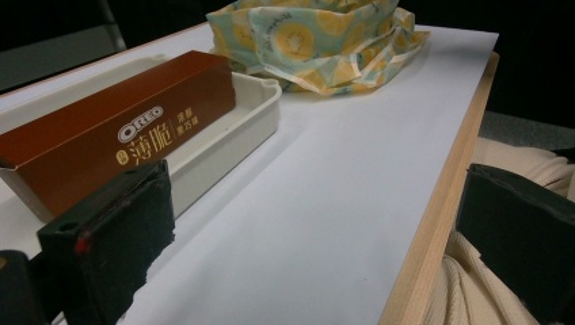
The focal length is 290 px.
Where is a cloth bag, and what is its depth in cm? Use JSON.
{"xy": [332, 46], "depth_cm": 32.3}
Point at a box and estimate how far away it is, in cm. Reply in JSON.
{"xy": [118, 129], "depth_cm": 21.0}
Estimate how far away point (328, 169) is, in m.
0.235
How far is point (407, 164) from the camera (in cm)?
23.6
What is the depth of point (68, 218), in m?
0.059
